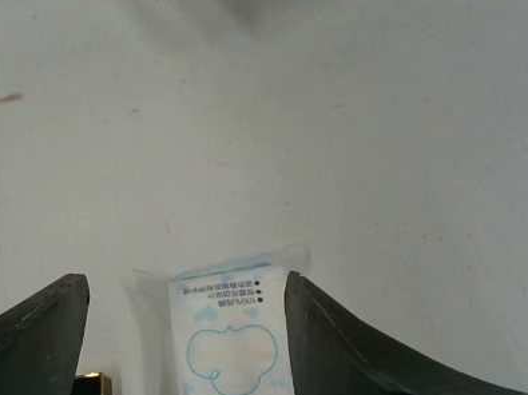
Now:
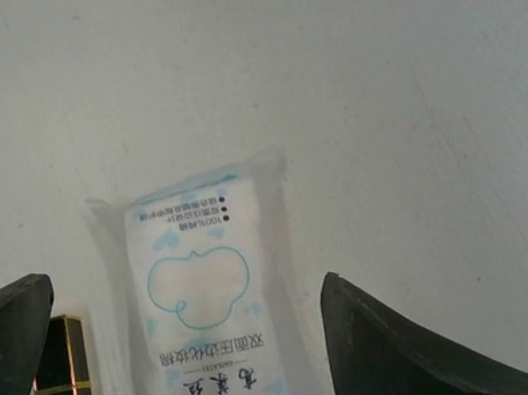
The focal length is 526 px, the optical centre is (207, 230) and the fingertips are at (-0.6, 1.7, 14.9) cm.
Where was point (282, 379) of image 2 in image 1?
out of view
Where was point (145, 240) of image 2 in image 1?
[186, 312]
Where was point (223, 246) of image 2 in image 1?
[256, 324]
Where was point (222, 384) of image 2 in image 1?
out of view
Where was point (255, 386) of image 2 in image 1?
out of view
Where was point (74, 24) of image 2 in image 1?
[132, 116]
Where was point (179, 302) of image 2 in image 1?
[214, 370]
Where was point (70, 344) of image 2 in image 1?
out of view
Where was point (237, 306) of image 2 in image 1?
[265, 379]
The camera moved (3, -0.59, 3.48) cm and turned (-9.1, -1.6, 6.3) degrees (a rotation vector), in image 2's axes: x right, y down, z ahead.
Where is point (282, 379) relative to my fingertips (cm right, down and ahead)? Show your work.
Match in image 1: out of view, so can't triangulate
Depth ≈ 24.0 cm
Right of the camera = (x - centre x) · depth / focal length = (282 - 207) · 24.0 / 526 = 3.4 cm
Down from the camera = (y - centre y) · depth / focal length = (379 - 230) · 24.0 / 526 = 6.8 cm
Offset = (right, down, depth) - fingertips = (3.4, 6.8, 24.0) - (-0.6, 1.7, 14.9) = (4.0, 5.1, 9.1) cm
Is that point where the fingertips would close? no
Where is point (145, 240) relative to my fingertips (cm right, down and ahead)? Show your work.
Match in image 1: (186, 312)
Lens distortion: small
Without the rotation = (186, 312) rotated by (9.1, 1.6, -6.3) degrees = (205, 229)
Parallax in x = 205 - 145 = 60 px
Pixels from centre = 205 - 207 = -2 px
Depth = (focal length · move right - pixels from centre · move ahead) / parallax = (526 · 3 - (-2) · 3.48) / 60 = (1578 - (-6.96)) / 60 = 1584.96 / 60 = 26.4 cm
Right of the camera = (x - centre x) · depth / focal length = (145 - 207) · 26.4 / 526 = -3.1 cm
Down from the camera = (y - centre y) · depth / focal length = (240 - 230) · 26.4 / 526 = 0.5 cm
Offset = (right, down, depth) - fingertips = (-3.1, 0.5, 26.4) - (-0.6, 1.7, 14.9) = (-2.5, -1.2, 11.5) cm
Is that point where the fingertips would close? no
